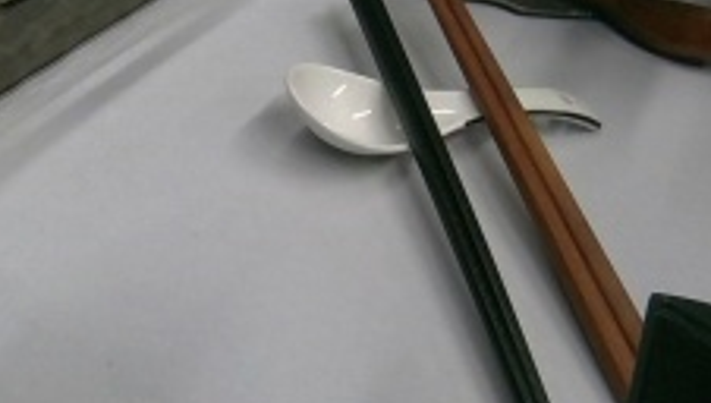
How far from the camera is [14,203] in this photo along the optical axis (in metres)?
0.192

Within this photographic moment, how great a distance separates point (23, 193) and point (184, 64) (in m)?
0.091

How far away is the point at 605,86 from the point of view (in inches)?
12.53

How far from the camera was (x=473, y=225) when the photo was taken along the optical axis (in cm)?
21.5

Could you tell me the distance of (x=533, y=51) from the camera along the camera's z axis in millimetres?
328

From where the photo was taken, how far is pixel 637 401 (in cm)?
8.7

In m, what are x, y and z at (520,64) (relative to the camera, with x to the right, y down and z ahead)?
(0.069, -0.058, 0.318)

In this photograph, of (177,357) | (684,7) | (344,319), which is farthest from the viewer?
(684,7)

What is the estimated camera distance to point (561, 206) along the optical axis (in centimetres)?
22.8

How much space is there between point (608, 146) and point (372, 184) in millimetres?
103

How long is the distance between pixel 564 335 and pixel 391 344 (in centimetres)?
5.3

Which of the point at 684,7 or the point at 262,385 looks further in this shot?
the point at 684,7

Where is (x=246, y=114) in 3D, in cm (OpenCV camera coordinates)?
(-4.0, -3.1, 25.0)

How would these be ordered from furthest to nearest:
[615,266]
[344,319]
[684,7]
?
[684,7]
[615,266]
[344,319]

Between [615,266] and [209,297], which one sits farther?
[615,266]

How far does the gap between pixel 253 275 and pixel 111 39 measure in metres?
0.128

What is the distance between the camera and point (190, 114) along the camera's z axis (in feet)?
0.795

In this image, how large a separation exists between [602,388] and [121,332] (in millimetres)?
132

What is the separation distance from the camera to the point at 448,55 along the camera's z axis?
31.2 cm

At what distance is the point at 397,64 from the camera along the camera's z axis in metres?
0.260

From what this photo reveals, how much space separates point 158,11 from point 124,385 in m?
0.181

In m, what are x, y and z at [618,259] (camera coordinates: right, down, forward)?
(0.083, 0.020, 0.237)

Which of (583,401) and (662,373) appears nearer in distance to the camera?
(662,373)
